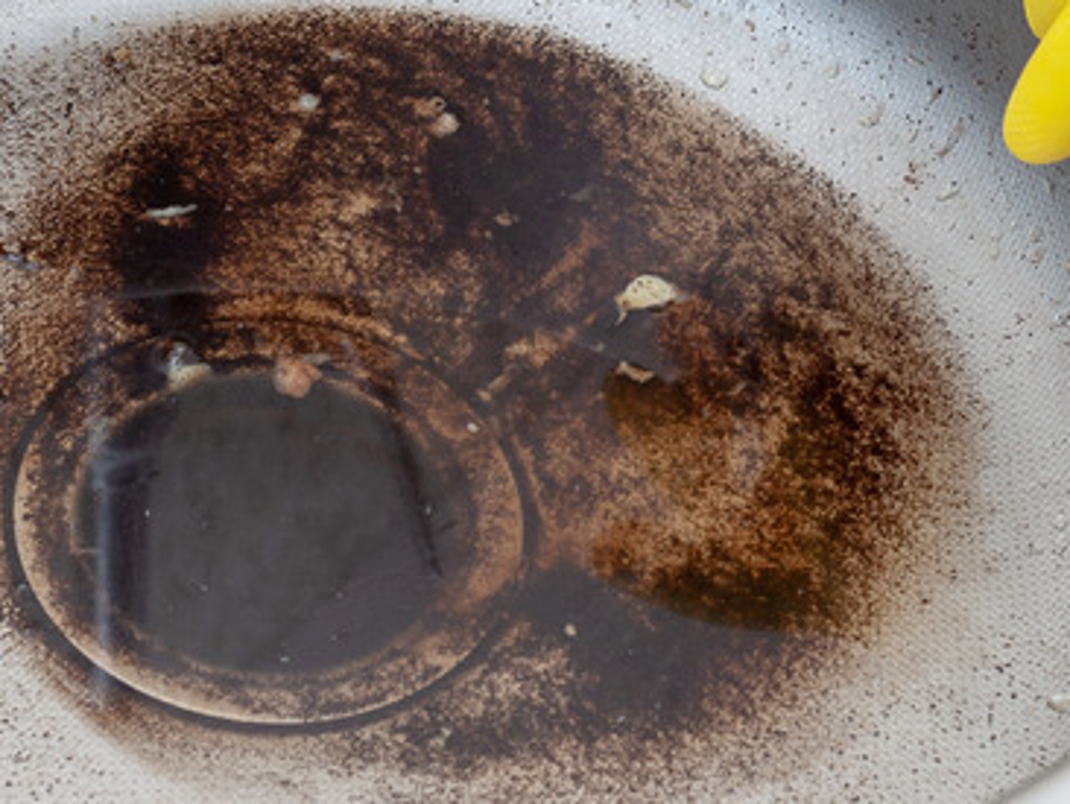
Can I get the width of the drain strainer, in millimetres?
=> 112
